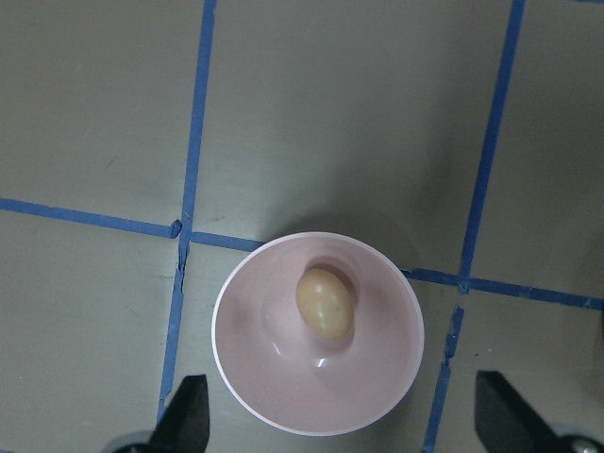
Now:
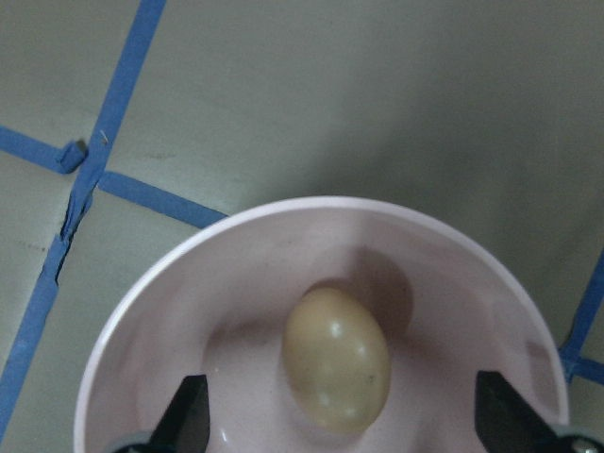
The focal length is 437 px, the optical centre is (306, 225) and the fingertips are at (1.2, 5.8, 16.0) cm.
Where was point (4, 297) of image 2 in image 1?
[159, 304]
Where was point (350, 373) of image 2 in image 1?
[330, 308]
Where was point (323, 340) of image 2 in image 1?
[314, 296]
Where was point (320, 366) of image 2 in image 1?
[315, 308]
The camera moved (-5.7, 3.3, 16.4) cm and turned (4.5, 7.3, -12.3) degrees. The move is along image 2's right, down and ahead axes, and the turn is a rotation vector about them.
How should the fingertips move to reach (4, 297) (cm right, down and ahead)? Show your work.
Same point in image 1: (159, 304)
Lens distortion: small
With the camera's turn undone = (159, 304) rotated by (-4.5, -7.3, 12.3) degrees = (73, 303)
Disparity in x = 73 - 4 = 69 px
Pixels from centre = 73 - 306 = -233 px
Depth = (focal length * move right - pixels from centre * move ahead) / disparity = (437 * (-5.7) - (-233) * 16.4) / 69 = (-2490.9 - (-3821.2)) / 69 = 1330.3 / 69 = 19.3 cm
Right of the camera = (x - centre x) * depth / focal length = (4 - 306) * 19.3 / 437 = -13.3 cm
Down from the camera = (y - centre y) * depth / focal length = (297 - 225) * 19.3 / 437 = 3.2 cm
From the fingertips = (right, down, depth) - fingertips = (-13.3, 3.2, 19.3) - (1.2, 5.8, 16.0) = (-14.5, -2.6, 3.3) cm
Is that point where the fingertips would close? no
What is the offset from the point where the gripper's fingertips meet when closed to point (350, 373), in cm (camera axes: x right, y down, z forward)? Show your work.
Same point in image 1: (330, 308)
Lens distortion: small
With the camera's turn undone = (330, 308) rotated by (-4.5, -7.3, 12.3) degrees = (252, 342)
Disparity in x = 252 - 350 = -98 px
Pixels from centre = 252 - 306 = -54 px
Depth = (focal length * move right - pixels from centre * move ahead) / disparity = (437 * (-5.7) - (-54) * 16.4) / (-98) = (-2490.9 - (-885.6)) / (-98) = -1605.3 / (-98) = 16.4 cm
Right of the camera = (x - centre x) * depth / focal length = (350 - 306) * 16.4 / 437 = 1.7 cm
Down from the camera = (y - centre y) * depth / focal length = (373 - 225) * 16.4 / 437 = 5.6 cm
From the fingertips = (right, down, depth) - fingertips = (1.7, 5.6, 16.4) - (1.2, 5.8, 16.0) = (0.5, -0.2, 0.4) cm
Is that point where the fingertips would close? yes
